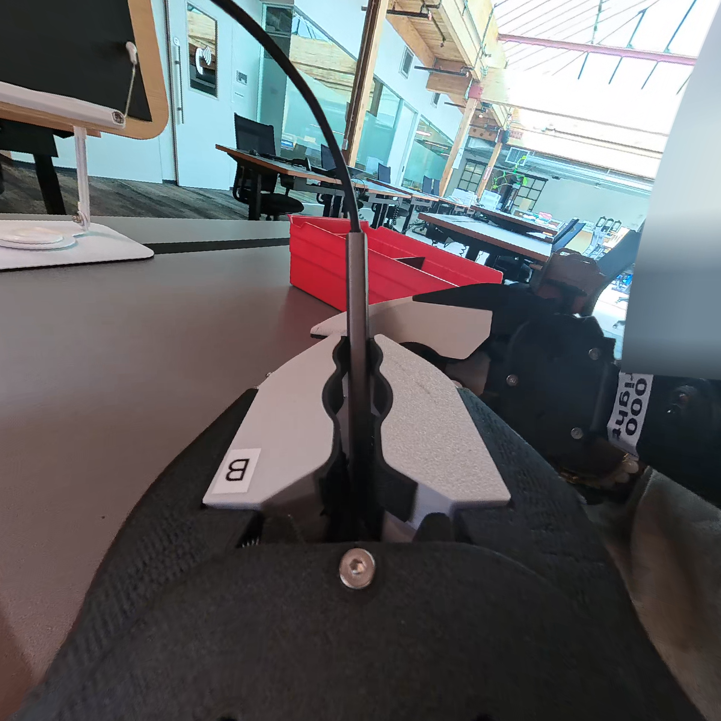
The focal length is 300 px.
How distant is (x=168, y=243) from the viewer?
512 millimetres

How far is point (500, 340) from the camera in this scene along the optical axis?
0.155m

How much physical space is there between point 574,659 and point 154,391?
0.273m

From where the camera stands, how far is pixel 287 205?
2861mm

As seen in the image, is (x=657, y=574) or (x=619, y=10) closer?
(x=657, y=574)

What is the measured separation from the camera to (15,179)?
2.804m

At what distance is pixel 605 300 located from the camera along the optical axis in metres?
4.361

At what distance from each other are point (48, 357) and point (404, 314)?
0.924 ft

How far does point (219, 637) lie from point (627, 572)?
0.770 feet

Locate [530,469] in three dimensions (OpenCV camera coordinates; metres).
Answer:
(0.039, 0.025, 0.069)

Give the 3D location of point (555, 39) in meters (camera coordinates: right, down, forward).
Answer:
(2.991, -4.935, 4.647)

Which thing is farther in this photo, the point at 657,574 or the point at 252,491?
the point at 657,574

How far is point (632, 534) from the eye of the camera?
0.187 meters

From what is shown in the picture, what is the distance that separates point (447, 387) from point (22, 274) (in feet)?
1.510

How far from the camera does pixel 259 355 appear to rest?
31.1 cm

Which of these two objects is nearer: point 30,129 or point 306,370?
point 306,370

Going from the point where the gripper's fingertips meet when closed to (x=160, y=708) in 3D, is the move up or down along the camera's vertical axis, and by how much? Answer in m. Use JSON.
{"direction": "down", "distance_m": 0.052}

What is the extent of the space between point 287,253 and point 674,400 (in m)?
0.639

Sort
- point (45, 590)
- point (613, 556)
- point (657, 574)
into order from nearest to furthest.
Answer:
1. point (45, 590)
2. point (657, 574)
3. point (613, 556)

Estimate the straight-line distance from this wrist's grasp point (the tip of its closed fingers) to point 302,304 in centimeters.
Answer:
31.9

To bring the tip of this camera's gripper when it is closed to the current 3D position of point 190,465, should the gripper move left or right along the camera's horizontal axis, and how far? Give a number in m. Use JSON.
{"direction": "left", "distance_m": 0.039}

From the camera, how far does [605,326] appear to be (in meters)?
3.557

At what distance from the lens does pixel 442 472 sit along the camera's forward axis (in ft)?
0.227

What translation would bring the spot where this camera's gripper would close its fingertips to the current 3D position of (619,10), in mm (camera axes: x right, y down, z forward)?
(3512, -4734, 3958)

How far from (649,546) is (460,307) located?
6.94 inches

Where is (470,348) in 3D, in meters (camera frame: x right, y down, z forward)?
(0.055, -0.006, 0.151)

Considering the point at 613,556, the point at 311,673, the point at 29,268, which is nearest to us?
the point at 311,673
